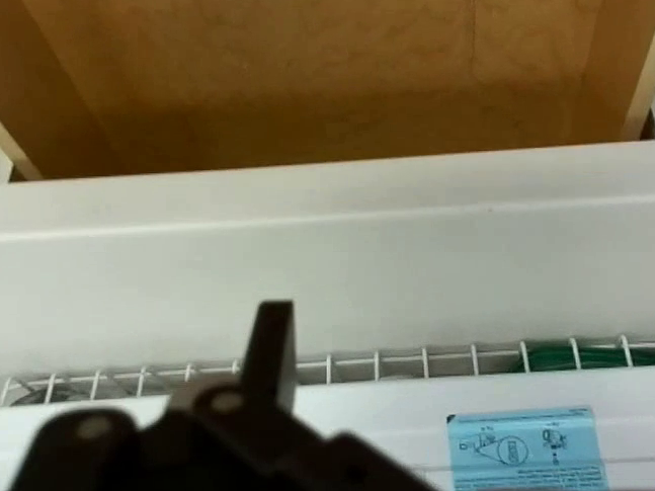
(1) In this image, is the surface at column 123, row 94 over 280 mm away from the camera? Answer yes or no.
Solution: Yes.
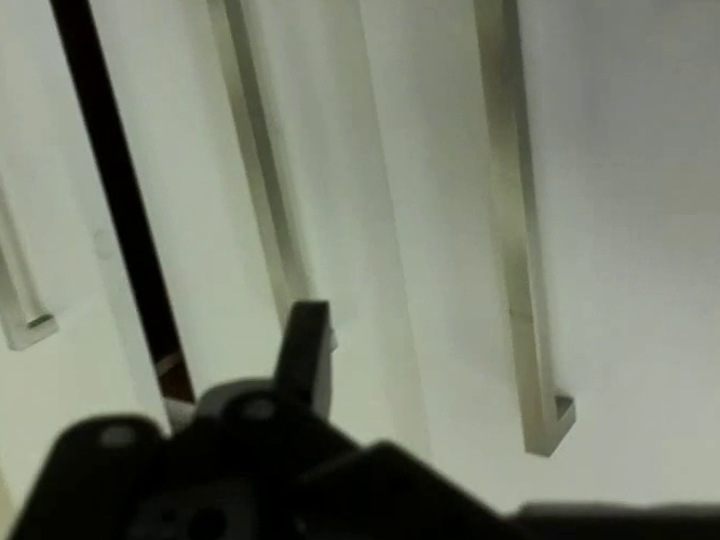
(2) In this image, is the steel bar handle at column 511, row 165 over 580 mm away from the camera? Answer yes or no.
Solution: No.
